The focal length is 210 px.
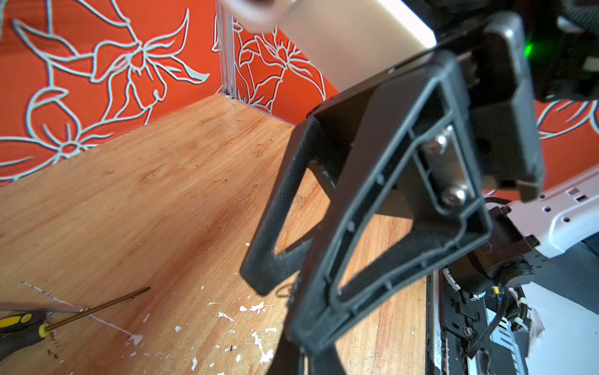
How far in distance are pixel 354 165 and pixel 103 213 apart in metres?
0.459

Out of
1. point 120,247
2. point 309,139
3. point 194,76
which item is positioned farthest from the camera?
point 194,76

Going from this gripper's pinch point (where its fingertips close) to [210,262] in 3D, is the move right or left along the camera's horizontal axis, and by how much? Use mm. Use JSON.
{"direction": "left", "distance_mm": 147}

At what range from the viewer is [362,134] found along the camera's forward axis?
71 millimetres

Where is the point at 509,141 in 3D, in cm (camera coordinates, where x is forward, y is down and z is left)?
(7.6, -1.3, -7.4)

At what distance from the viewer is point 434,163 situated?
0.075 metres

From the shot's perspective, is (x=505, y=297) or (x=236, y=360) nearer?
(x=236, y=360)

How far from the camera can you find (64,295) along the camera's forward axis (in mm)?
270

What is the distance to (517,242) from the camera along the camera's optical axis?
0.278 metres

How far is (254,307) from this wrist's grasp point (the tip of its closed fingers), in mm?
247

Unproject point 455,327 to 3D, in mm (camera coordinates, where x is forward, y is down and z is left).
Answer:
(329, 215, -237)

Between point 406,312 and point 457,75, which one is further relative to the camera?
point 406,312

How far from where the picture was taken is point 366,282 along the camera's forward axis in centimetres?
6.8

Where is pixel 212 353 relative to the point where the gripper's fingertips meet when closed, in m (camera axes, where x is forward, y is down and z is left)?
(0.163, 0.148, 0.112)

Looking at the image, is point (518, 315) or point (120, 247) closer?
point (120, 247)

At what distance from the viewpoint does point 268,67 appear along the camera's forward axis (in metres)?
0.674

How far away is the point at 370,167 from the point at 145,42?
646 mm

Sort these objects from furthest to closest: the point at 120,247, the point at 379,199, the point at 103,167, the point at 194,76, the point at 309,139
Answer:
1. the point at 194,76
2. the point at 103,167
3. the point at 120,247
4. the point at 309,139
5. the point at 379,199

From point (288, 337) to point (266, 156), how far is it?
0.488 metres

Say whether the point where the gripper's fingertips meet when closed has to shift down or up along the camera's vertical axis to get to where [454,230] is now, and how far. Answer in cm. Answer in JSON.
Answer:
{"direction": "up", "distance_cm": 3.4}

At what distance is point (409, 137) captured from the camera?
2.51 inches

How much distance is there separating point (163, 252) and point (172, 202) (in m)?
0.097

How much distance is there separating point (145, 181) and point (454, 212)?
0.501m

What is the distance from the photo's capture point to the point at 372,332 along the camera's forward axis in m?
0.304

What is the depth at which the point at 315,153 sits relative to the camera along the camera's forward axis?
4.40 inches

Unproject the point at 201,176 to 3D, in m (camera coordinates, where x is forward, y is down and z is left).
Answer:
(0.447, -0.007, 0.220)

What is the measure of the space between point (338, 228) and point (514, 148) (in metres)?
0.073
